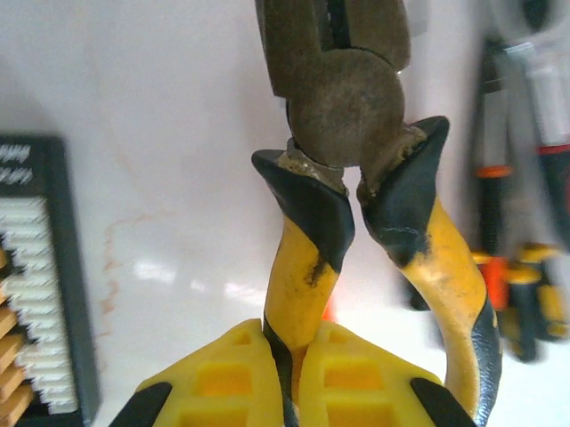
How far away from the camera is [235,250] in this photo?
0.169 meters

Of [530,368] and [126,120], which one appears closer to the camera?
[126,120]

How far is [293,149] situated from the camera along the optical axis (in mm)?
64

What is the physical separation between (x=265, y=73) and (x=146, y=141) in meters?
0.059

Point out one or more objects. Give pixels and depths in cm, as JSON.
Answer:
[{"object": "white table", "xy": [160, 133], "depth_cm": 14.9}, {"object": "black bit rack", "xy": [40, 285], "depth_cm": 14.5}, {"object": "pliers", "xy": [343, 98], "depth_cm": 5.8}, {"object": "screwdrivers", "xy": [517, 294], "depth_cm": 18.4}]

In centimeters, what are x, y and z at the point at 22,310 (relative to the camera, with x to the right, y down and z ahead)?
(-11.1, 4.2, 14.7)

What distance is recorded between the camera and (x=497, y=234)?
0.571 ft

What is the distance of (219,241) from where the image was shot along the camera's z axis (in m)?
0.167

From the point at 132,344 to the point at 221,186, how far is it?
95 mm

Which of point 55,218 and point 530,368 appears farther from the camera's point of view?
point 530,368

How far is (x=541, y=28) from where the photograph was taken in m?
0.152

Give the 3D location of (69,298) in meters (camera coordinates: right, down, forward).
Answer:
(-0.093, 0.037, 0.150)

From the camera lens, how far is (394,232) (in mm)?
67

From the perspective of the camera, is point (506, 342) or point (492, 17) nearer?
point (492, 17)

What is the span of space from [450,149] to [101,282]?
0.179 metres

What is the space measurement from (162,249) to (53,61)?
0.088 metres

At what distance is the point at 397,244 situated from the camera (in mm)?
68

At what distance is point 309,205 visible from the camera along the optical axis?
0.065 metres
